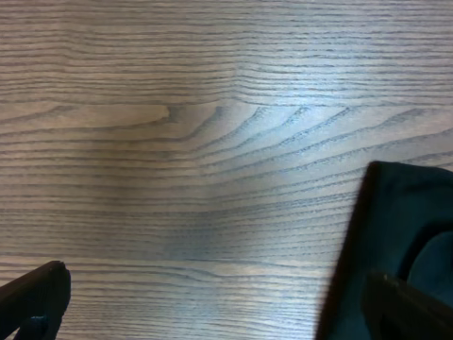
left or right the black fabric near 428,212: Right.
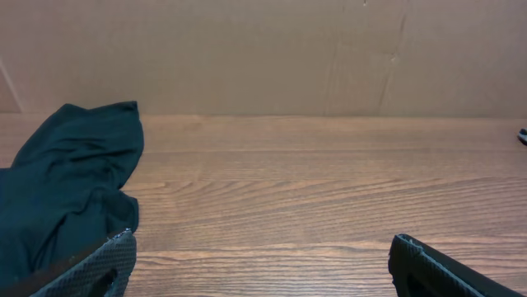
left or right the garment near 64,205: Left.
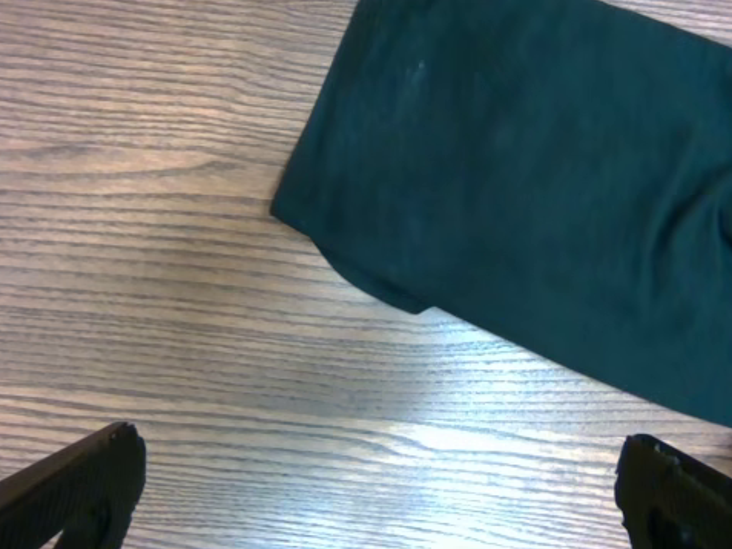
left or right the garment near 571,177: Right.
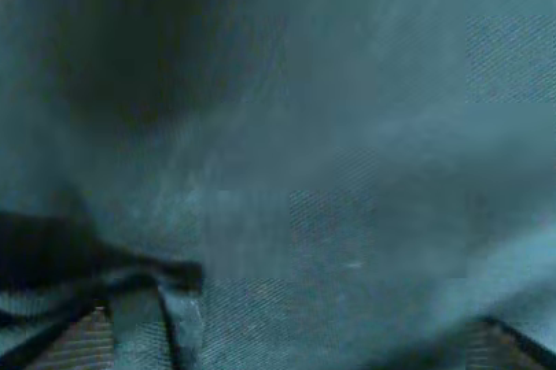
left or right the garment near 382,124: Right.
